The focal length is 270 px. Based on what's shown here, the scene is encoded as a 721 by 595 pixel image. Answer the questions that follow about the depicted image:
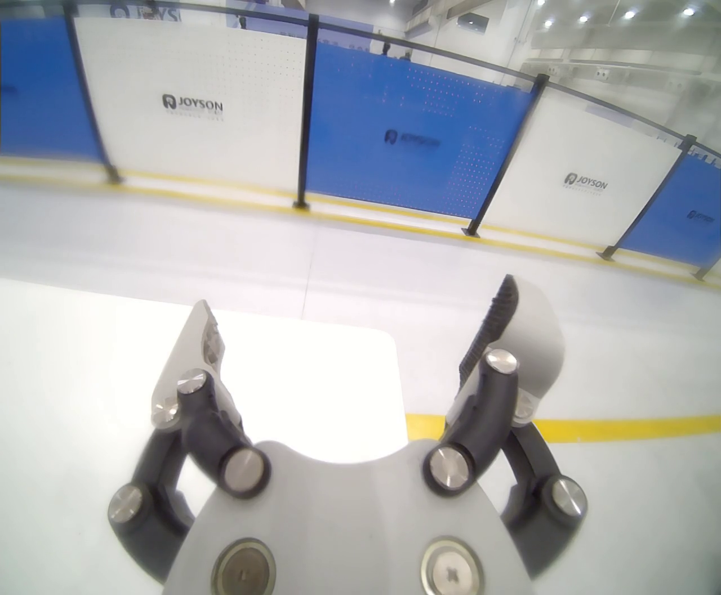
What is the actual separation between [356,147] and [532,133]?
4.139 ft

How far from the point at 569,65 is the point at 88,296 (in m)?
2.732

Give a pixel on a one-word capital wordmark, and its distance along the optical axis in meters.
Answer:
(193, 105), 1.736 meters

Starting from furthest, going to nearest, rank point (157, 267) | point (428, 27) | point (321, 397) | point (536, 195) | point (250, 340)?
point (536, 195) → point (428, 27) → point (157, 267) → point (250, 340) → point (321, 397)

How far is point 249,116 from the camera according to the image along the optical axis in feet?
5.855

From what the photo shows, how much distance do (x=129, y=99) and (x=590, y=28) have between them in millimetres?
3097

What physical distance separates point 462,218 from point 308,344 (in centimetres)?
219.4

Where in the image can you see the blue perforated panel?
(412,91)

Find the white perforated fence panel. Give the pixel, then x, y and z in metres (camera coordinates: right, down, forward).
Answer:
[191,145], at (-1.161, -1.030, 1.905)

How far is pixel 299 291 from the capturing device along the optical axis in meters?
1.436

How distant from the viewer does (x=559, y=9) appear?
1497 mm

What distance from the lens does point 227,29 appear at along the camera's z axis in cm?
148.1

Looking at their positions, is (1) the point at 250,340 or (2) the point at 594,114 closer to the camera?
(1) the point at 250,340

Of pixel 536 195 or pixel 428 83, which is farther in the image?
pixel 536 195

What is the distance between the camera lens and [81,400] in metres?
0.330

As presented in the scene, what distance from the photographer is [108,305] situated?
1.473 ft

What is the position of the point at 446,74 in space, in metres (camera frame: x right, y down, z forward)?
(0.596, -1.344, 1.630)

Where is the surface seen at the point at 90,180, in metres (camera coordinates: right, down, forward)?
(-1.991, -0.828, 1.947)

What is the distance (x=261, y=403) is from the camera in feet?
1.205

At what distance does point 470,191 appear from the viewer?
211.1 centimetres
